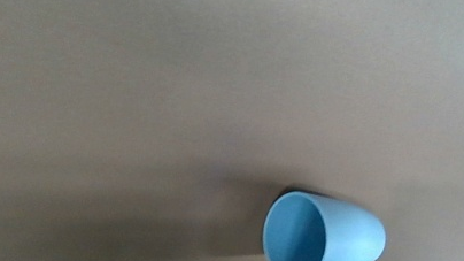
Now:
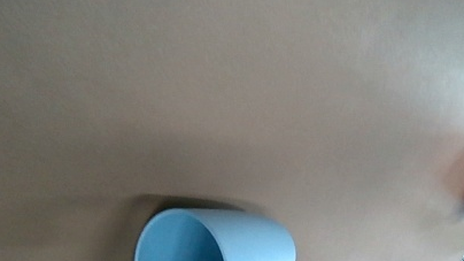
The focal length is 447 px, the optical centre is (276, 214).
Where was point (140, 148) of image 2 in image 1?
[272, 152]
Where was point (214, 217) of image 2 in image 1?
[322, 200]
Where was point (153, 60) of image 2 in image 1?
[283, 94]
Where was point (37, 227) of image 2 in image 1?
[207, 199]
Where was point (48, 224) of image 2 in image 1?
[213, 198]
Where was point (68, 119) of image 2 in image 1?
[231, 131]
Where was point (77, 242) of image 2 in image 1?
[229, 213]
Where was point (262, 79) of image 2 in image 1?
[359, 106]
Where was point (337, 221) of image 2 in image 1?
[433, 229]
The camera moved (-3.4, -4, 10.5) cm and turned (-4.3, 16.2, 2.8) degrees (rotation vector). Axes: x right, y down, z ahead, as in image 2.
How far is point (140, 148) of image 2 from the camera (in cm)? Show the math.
Match in image 1: (272, 152)
Lens distortion: small
Corrected for the turn = (272, 152) rotated by (4.3, -16.2, -2.8) degrees = (137, 117)
Shift in y = 117 − 148 = -31 px
Pixels from centre = 117 − 214 = -97 px
Depth = (focal length × move down − pixels from centre × move ahead) ÷ shift = (447 × (-4) − (-97) × 10.5) ÷ (-31) = (-1788 − (-1018.5)) ÷ (-31) = -769.5 ÷ (-31) = 24.8 cm
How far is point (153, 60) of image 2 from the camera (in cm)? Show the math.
Match in image 1: (283, 94)
Lens distortion: small
Corrected for the turn = (283, 94) rotated by (4.3, -16.2, -2.8) degrees = (145, 55)
Shift in x = 145 − 153 = -8 px, too small to triangulate
Depth ≈ 21.9 cm
